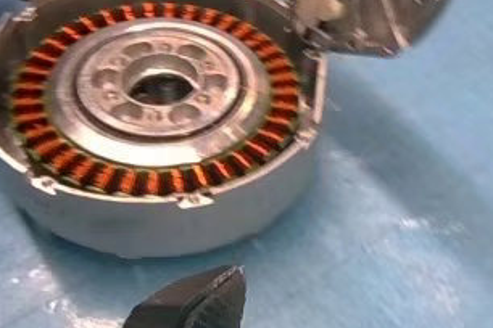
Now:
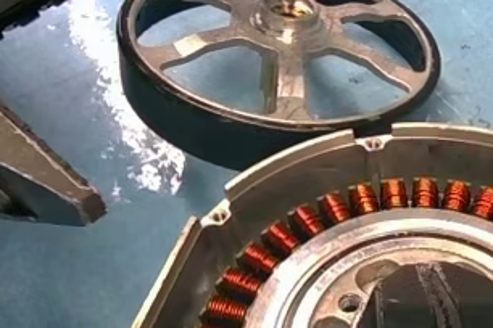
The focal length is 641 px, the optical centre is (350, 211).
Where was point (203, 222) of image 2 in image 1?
[15, 19]
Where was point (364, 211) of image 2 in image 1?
[128, 19]
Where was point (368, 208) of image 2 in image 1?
[131, 17]
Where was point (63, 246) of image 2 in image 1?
out of view
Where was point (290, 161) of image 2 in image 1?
out of view
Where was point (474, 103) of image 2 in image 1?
out of view
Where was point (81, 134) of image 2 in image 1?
out of view
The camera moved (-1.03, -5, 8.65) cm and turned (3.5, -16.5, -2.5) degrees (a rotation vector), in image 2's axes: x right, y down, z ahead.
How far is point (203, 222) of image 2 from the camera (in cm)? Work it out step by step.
Same point in image 1: (15, 19)
Lens distortion: small
Without the rotation = (15, 19) rotated by (-3.5, 16.5, 2.5) degrees = (234, 68)
Parallax in y = 68 - 222 = -154 px
Pixels from centre = 68 - 211 = -143 px
Depth = (focal length × move down - pixels from centre × move ahead) / parallax = (641 × (-5) - (-143) × 8.65) / (-154) = (-3205 - (-1236.95)) / (-154) = -1968.05 / (-154) = 12.8 cm
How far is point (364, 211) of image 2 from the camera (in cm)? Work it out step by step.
Same point in image 1: (128, 19)
Lens distortion: small
Without the rotation = (128, 19) rotated by (-3.5, 16.5, 2.5) degrees = (330, 65)
Parallax in y = 65 - 211 = -146 px
Pixels from centre = 65 - 211 = -146 px
Depth = (focal length × move down - pixels from centre × move ahead) / parallax = (641 × (-5) - (-146) × 8.65) / (-146) = (-3205 - (-1262.9)) / (-146) = -1942.1 / (-146) = 13.3 cm
